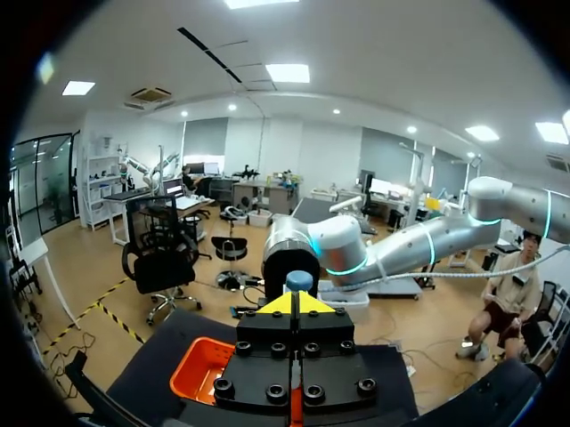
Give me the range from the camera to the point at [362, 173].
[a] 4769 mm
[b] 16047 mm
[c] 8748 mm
[a]
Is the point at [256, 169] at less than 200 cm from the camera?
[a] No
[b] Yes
[a]
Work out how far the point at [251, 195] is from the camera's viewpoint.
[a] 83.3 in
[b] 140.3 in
[b]
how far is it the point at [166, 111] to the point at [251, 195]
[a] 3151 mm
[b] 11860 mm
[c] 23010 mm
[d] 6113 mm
[a]
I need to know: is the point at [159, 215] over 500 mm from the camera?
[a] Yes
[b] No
[a]
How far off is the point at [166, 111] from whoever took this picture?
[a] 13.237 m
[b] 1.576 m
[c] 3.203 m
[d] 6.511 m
[c]
